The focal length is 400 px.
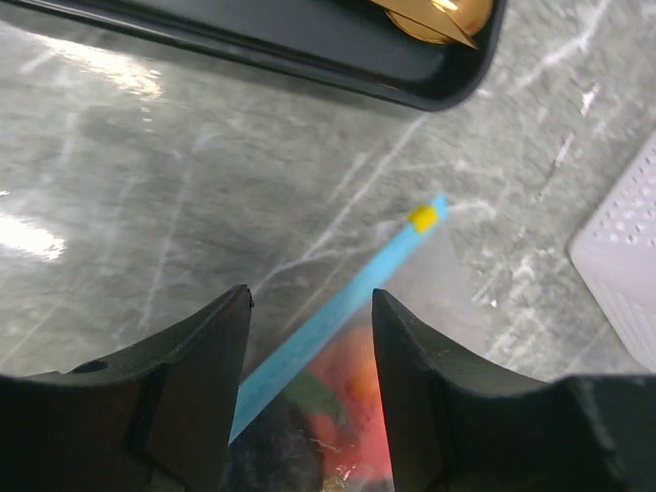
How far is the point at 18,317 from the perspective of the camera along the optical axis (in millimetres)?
167

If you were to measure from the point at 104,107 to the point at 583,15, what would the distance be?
0.295 metres

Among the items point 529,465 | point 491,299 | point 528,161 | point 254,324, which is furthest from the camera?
point 491,299

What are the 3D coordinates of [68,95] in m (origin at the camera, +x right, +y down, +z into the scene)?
(-0.101, -0.060, 0.155)

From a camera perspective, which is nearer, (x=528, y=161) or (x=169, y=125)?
(x=169, y=125)

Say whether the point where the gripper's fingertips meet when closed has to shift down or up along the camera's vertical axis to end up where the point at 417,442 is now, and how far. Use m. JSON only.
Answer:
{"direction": "down", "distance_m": 0.020}

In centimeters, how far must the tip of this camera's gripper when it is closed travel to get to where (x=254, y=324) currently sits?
7.7

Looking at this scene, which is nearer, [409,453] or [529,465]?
[529,465]

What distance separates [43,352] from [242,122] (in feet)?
0.443

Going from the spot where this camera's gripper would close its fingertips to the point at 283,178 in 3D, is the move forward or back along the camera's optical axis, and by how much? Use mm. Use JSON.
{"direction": "forward", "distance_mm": 52}

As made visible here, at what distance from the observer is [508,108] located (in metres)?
0.254

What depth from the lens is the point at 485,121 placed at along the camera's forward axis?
0.248 metres

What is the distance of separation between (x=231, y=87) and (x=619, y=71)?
0.287 metres

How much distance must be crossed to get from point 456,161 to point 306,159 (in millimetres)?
100

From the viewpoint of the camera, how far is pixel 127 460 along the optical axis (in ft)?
0.210

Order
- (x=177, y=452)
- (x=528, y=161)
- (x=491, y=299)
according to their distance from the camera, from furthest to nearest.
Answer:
(x=491, y=299), (x=528, y=161), (x=177, y=452)

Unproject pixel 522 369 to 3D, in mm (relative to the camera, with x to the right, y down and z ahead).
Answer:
(165, 102, 335)

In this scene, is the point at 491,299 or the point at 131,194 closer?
the point at 131,194

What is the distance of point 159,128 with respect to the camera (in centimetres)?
17.1

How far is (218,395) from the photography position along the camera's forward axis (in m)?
0.109

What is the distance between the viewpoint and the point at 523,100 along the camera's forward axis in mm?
257

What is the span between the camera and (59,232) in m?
0.165

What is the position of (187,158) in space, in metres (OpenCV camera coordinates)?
(-0.063, -0.040, 0.179)

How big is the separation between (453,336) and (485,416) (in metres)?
0.255

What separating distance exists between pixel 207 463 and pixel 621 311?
1.058ft

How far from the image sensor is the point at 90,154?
163mm

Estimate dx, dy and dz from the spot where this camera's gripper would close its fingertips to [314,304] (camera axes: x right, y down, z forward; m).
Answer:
(-0.001, 0.014, 0.079)
